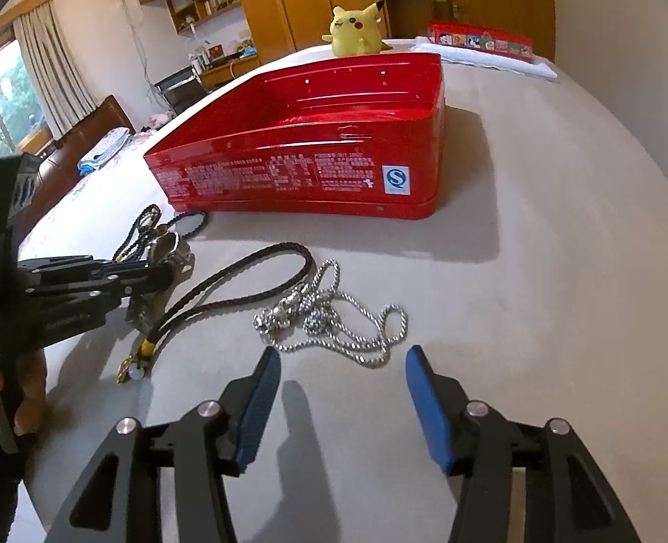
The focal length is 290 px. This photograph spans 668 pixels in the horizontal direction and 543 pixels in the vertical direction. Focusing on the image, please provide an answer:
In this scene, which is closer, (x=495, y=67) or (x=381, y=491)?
(x=381, y=491)

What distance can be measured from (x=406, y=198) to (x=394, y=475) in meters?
0.147

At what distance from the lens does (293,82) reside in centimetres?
33.4

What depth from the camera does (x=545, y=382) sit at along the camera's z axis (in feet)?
0.326

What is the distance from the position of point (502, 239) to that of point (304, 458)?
15.8cm

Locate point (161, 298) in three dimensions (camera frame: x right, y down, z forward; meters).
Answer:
(-0.123, 0.018, 0.183)

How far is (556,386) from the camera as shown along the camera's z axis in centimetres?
9.7

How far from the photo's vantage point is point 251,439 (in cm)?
6.8

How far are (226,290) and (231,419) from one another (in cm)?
11.6

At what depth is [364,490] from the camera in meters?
0.091

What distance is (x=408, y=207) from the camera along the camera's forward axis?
173mm

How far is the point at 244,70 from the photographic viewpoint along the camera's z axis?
2.081m

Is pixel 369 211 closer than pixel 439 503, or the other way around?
pixel 439 503

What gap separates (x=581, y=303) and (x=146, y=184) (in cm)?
47.2

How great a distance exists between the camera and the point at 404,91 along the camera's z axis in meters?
0.298

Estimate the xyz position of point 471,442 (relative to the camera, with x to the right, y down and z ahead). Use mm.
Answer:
(34, 43, 58)

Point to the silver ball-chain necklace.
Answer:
[338,313]

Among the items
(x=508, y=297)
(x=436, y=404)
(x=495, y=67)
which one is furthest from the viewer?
(x=495, y=67)
